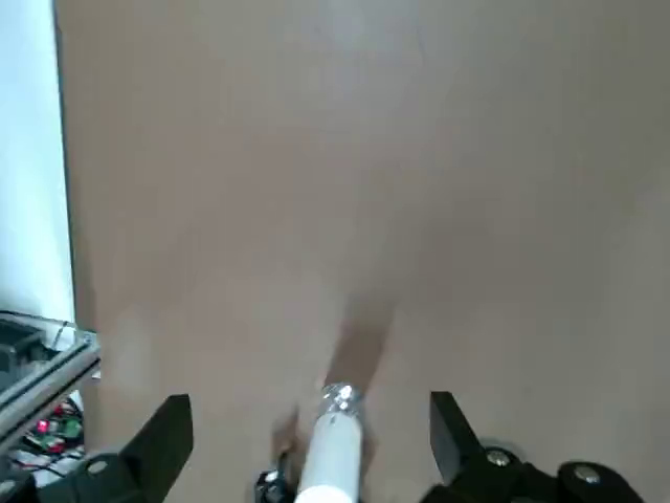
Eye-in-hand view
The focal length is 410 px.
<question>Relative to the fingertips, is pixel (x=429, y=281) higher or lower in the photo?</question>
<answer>Pixel (x=429, y=281) is higher in the photo.</answer>
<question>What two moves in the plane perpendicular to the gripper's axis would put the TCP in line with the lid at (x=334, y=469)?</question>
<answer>It's 0.2 inches right and 7.7 inches down.</answer>
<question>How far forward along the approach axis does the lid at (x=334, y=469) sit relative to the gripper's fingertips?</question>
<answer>Around 9.3 inches forward.</answer>
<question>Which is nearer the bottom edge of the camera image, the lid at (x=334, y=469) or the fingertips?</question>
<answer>The lid at (x=334, y=469) is closer to the bottom edge than the fingertips.</answer>
